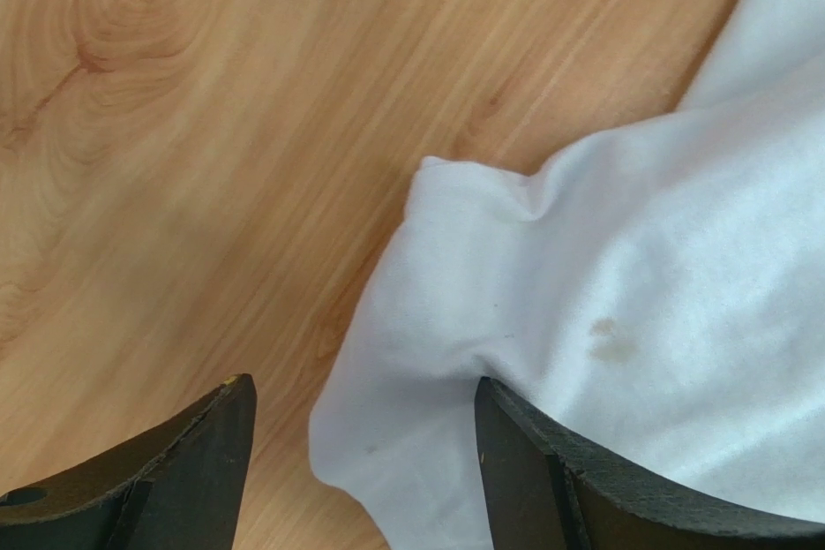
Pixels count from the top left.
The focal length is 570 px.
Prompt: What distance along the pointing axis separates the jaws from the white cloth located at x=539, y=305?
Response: Close to 1.4 centimetres.

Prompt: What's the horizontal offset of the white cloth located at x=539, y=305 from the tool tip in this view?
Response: 4.3 centimetres right, roughly.

